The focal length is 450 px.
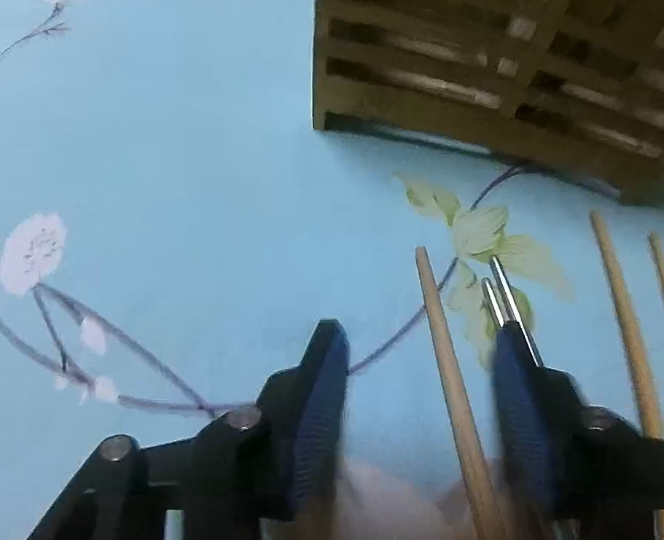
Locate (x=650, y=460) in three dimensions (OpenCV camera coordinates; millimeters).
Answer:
(57, 38, 67)

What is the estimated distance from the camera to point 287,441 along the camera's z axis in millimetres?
86

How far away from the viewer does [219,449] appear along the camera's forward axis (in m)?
0.082

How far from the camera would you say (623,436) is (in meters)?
0.074

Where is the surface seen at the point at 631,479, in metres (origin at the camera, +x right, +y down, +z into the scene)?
(0.051, 0.039, 0.064)

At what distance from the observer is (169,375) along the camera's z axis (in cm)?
14.4

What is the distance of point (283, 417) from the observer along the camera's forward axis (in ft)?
0.305

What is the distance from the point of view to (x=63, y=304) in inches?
6.01

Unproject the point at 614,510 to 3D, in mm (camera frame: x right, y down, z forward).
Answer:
(44, 41, 58)

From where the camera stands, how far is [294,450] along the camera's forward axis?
3.34 inches

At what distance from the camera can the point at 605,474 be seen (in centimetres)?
6.7

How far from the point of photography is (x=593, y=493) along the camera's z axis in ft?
0.211
